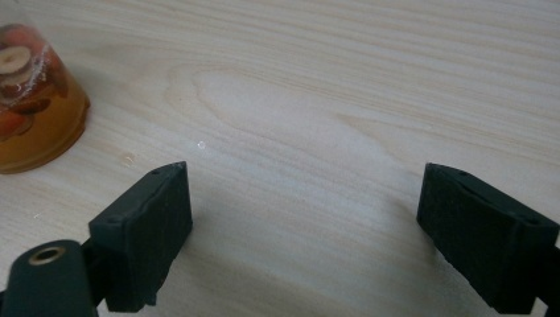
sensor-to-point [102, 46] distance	14.5 cm.
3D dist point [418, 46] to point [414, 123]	4.9 cm.
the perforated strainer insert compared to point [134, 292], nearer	No perforated strainer insert visible.
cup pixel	[33, 99]
